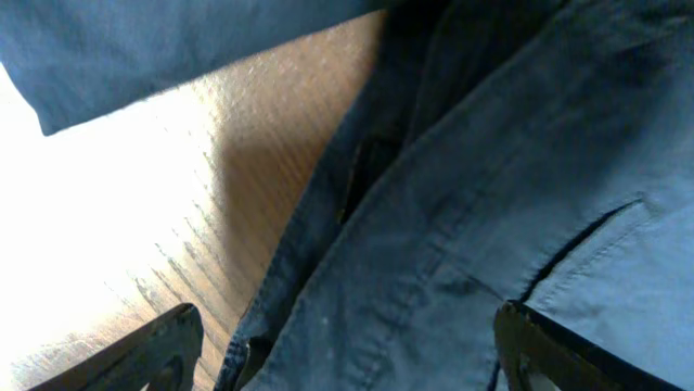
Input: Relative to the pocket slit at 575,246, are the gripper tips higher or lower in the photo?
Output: lower
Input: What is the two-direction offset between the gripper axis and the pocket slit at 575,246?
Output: 11.4cm right / 2.7cm down
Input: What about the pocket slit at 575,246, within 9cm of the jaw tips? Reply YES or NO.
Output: NO
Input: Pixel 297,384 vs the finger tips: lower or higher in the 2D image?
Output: lower
